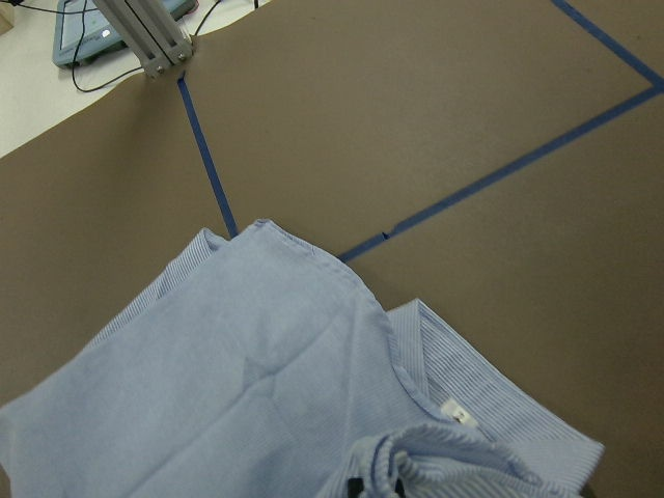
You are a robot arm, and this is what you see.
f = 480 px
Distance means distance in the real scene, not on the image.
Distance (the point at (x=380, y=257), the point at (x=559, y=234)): 14 centimetres
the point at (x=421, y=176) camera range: 44 centimetres
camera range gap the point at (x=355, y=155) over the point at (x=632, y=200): 10 centimetres
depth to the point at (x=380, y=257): 41 centimetres
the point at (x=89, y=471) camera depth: 40 centimetres
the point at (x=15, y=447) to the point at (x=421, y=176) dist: 44 centimetres
